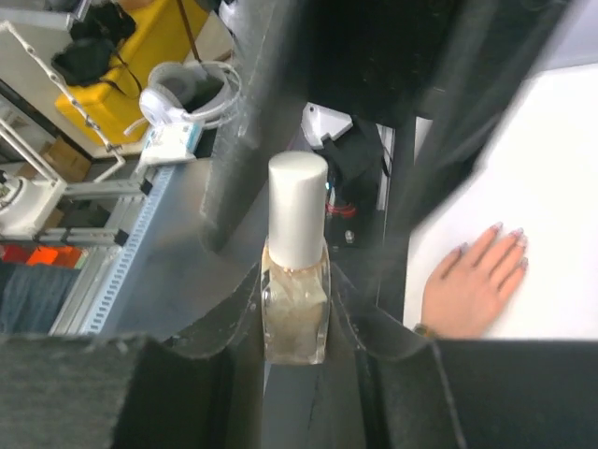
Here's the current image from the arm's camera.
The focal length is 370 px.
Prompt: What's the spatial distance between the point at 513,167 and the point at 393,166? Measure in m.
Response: 0.173 meters

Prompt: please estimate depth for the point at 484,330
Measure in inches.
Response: 16.5 inches

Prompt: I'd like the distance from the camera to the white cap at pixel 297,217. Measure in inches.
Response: 3.9 inches

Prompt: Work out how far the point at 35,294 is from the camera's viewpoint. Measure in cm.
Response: 81.4 centimeters

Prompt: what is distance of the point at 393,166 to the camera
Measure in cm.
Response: 60.0 centimeters

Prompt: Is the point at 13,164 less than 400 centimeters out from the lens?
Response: Yep

